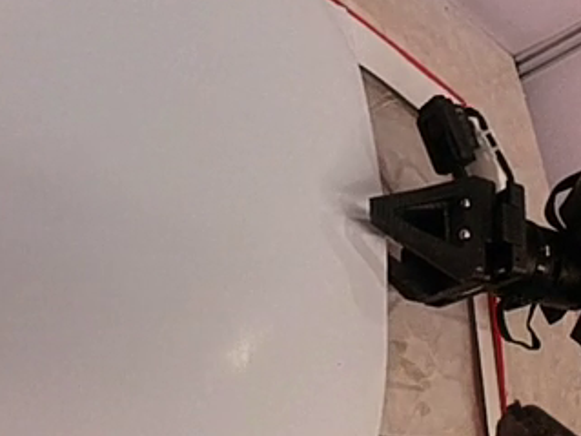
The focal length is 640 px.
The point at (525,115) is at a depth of 34.3 inches.
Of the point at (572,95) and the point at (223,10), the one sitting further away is the point at (572,95).
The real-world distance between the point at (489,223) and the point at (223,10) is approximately 9.3 inches.
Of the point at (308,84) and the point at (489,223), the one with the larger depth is the point at (308,84).
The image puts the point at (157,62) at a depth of 14.9 inches.
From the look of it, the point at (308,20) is 19.6 inches from the camera.
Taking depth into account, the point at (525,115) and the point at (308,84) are 20.5 inches apart.
